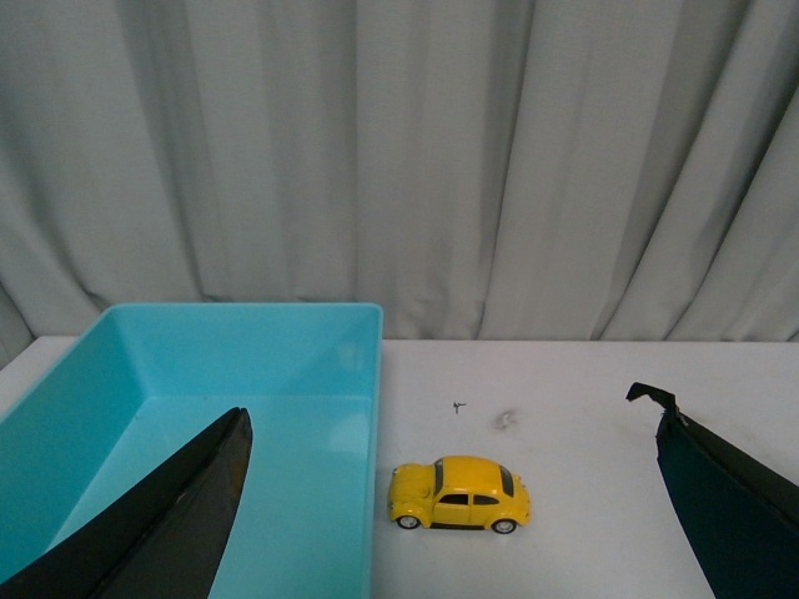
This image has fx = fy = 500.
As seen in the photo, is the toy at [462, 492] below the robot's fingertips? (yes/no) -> Yes
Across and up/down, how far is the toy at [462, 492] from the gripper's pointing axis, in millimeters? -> 36 mm right, 220 mm down
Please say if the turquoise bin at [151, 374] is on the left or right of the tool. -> Left
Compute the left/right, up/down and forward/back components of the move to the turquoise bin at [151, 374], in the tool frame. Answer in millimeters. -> 245 mm left, 224 mm down, 301 mm forward
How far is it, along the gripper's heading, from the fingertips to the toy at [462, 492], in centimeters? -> 16.1 cm
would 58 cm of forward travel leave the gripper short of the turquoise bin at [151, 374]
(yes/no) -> No
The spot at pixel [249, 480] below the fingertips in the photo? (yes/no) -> Yes
